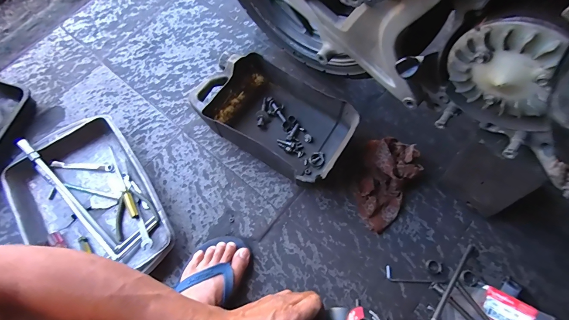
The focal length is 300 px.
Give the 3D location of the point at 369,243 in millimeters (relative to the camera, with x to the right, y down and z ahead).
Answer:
(166, 164, 587)

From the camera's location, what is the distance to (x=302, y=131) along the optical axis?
0.664 meters

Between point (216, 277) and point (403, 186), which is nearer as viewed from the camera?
point (216, 277)

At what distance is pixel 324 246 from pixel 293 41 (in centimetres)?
44.8

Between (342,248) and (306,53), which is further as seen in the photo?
(306,53)

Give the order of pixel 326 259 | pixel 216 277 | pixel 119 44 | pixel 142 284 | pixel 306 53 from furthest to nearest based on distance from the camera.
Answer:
pixel 119 44
pixel 306 53
pixel 326 259
pixel 216 277
pixel 142 284

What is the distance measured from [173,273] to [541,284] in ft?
2.253

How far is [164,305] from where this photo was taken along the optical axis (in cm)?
33.5

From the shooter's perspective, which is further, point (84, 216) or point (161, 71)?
point (161, 71)

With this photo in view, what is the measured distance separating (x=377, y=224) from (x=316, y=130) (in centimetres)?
23.4

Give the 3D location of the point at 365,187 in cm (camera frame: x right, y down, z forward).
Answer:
(16.3, 5.6, 60.4)

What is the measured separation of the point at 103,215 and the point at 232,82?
384 millimetres

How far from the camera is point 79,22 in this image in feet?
2.576

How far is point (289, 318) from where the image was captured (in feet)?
1.165

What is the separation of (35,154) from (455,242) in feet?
2.796

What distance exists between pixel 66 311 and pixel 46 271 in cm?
4.3

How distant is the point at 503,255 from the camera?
1.859 ft

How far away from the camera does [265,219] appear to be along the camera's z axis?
60.7 centimetres

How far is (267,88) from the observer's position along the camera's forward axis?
0.688 meters

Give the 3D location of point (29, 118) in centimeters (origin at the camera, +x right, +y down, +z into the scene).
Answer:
(-58.5, -9.5, 68.9)

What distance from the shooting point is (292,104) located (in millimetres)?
671

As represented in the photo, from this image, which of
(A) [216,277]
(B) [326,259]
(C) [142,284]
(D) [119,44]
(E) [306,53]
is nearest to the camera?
(C) [142,284]

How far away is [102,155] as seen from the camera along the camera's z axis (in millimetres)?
662
